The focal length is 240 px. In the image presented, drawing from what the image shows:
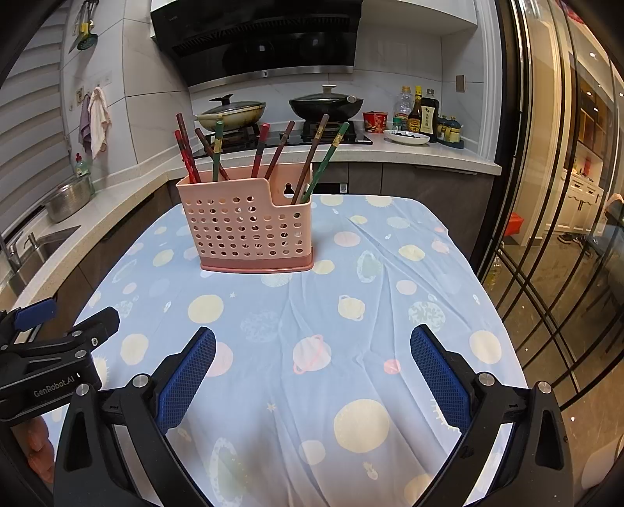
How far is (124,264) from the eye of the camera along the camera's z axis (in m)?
0.383

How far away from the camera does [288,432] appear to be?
0.179 metres

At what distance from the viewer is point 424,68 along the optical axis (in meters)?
0.911

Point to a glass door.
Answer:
(565, 233)

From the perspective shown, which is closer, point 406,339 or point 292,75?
point 406,339

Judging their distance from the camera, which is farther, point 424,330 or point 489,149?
point 489,149

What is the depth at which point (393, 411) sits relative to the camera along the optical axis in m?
0.189

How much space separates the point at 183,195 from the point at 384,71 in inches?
50.37

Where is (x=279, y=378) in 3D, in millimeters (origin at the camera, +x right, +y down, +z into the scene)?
(-35, 118, 224)

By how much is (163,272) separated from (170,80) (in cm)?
111.5

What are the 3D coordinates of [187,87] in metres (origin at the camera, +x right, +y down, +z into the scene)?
(-0.711, -0.986, 0.962)

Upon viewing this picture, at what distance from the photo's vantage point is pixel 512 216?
1020mm

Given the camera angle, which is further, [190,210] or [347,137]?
[347,137]

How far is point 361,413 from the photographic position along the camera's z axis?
19.1 centimetres

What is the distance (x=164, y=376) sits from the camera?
0.070 meters

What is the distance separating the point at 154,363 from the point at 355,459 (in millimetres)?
244

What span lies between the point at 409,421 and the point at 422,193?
82.0 cm

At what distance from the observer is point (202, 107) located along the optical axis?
1.073 meters
